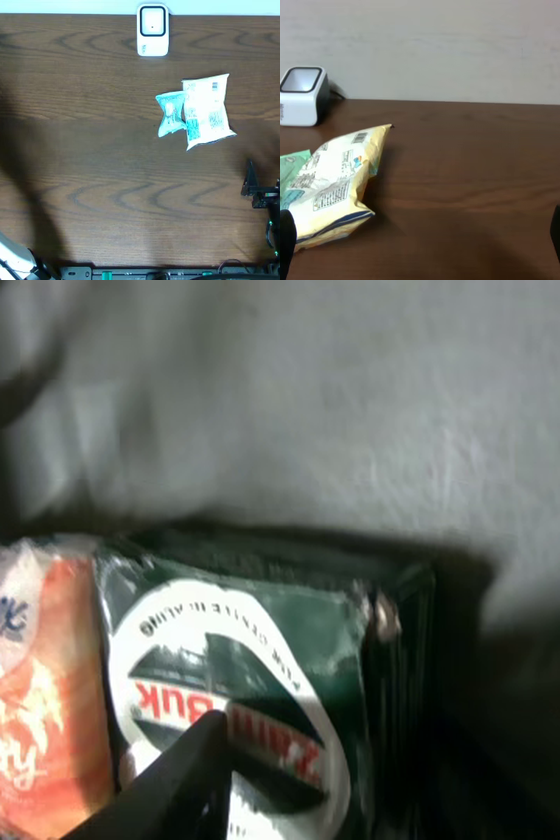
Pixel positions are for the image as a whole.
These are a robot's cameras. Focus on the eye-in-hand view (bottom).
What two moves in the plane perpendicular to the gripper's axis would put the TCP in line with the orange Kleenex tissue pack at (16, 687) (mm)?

56 to the left; 10 up

